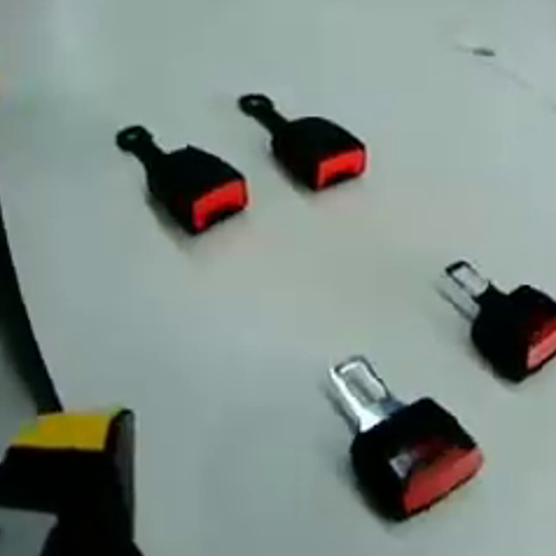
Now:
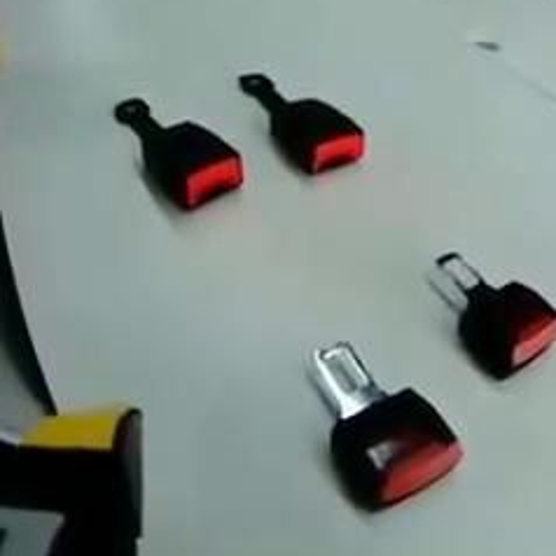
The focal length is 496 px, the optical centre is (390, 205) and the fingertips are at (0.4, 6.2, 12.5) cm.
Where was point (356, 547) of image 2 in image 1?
out of view
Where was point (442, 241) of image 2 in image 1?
[449, 250]
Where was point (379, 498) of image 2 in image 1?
[402, 508]
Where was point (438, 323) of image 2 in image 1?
[450, 331]
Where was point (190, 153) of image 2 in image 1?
[194, 176]
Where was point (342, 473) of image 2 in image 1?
[364, 484]
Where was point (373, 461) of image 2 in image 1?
[395, 472]
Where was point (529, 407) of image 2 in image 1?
[545, 409]
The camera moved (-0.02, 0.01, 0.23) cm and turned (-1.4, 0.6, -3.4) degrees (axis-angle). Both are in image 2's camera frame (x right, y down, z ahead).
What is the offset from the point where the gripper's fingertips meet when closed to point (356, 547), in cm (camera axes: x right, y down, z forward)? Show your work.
Match in image 1: out of view, so can't triangulate
Depth by eye ≈ 18.1 cm
Right of the camera ≈ -1.5 cm
Down from the camera ≈ 15.2 cm
From the fingertips = (right, down, depth) - fingertips = (-1.5, 15.2, 18.1) - (0.4, 6.2, 12.5) = (-1.9, 9.0, 5.6) cm
If I closed now, would that point be between the fingertips? no
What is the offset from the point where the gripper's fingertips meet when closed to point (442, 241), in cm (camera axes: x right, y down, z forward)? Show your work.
Match in image 1: (449, 250)
Lens distortion: small
With the camera's turn undone = (449, 250) rotated by (1.4, -0.6, 3.4) degrees = (441, 241)
Disparity in x = 441 - 442 = -1 px, too small to triangulate
Depth by eye ≈ 34.2 cm
Right of the camera = (x - centre x) × depth / focal length = (442 - 390) × 34.2 / 496 = 3.6 cm
Down from the camera = (y - centre y) × depth / focal length = (241 - 205) × 34.2 / 496 = 2.5 cm
From the fingertips = (right, down, depth) - fingertips = (3.6, 2.5, 34.2) - (0.4, 6.2, 12.5) = (3.2, -3.7, 21.7) cm
If I closed now, would that point be between the fingertips? no
